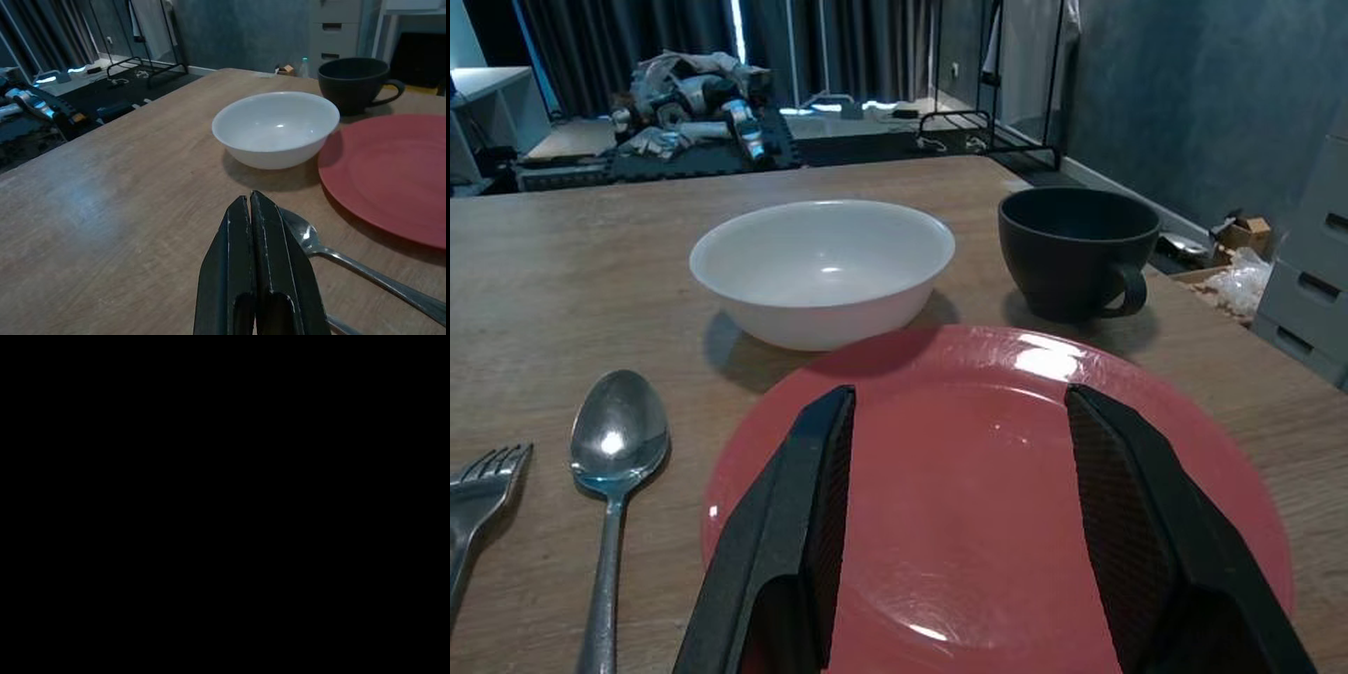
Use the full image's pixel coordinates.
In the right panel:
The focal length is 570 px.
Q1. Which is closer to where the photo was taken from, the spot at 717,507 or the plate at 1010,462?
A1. the spot at 717,507

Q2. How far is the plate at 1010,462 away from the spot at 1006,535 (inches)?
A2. around 1.7 in

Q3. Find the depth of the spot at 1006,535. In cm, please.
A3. around 23.0 cm

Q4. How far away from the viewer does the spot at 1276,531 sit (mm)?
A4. around 218 mm

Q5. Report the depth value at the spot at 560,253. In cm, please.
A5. around 50.0 cm

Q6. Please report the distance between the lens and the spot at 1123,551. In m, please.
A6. around 0.079 m

